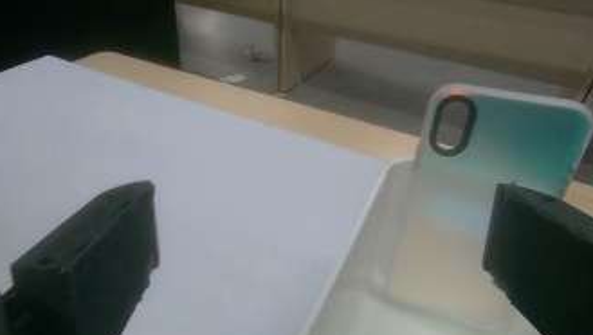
> distance camera pixel (305, 71)
Report lengths in centimeters. No need to be exact. Leave out the unit.
202
> Depth-wise, pixel (460, 141) or pixel (71, 54): which comes first?
pixel (460, 141)
> What depth does the camera see pixel (206, 24) at (centimeters)? No need to be exact. Leave out the unit.
273
> How far off is pixel (71, 54) from pixel (305, 71) (centimeters)? No need to be exact. Leave out the unit.
109
> How far is pixel (188, 325) from me, looking through this camera (centimeters)? No need to be exact. Leave out the unit.
25
> Check: pixel (179, 326) nearer than 60 centimetres to camera? (yes/no)
Yes
> How far from the camera would you say pixel (581, 310) is (centimeters)? No need to be exact. Leave out the unit.
7
> What is the true 3D distance from pixel (460, 141) to pixel (581, 310) (centimeters)? No need to be exact. Leave out the unit.
15
